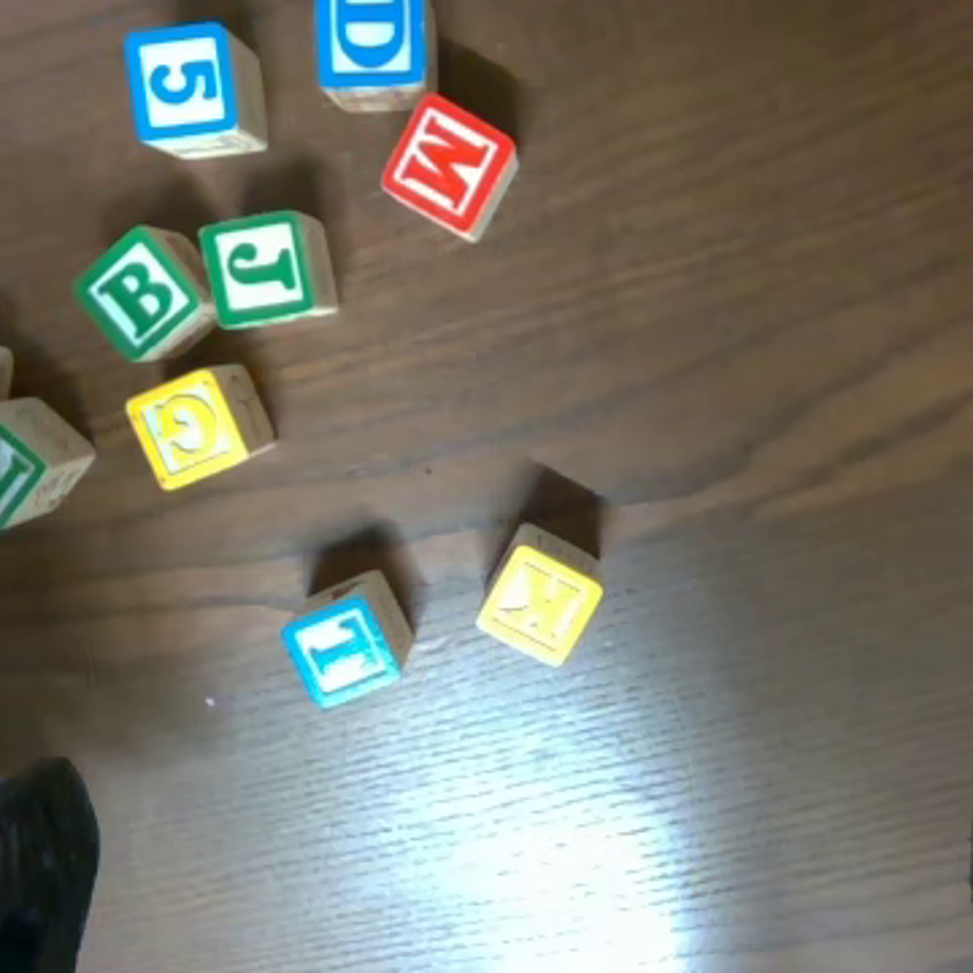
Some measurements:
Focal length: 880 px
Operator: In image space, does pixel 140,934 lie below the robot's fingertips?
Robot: Yep.
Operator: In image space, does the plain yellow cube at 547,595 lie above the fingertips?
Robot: Yep.
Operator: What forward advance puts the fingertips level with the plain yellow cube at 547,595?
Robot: 16.1 cm.
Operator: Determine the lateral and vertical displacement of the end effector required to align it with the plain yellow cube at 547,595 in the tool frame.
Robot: Right by 1.0 cm; down by 7.3 cm.
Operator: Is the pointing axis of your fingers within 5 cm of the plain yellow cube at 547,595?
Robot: Nope.
